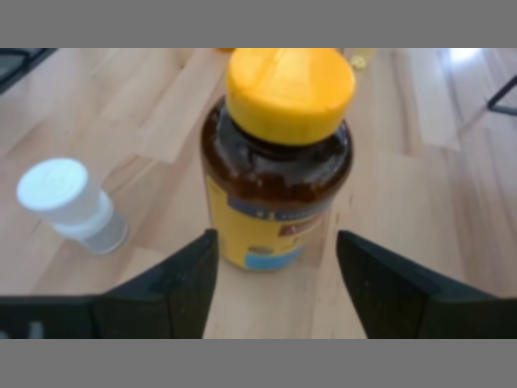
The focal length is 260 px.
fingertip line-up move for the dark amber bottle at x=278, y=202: left 0.2 cm, up 1.5 cm
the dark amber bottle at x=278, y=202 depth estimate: 10.7 cm
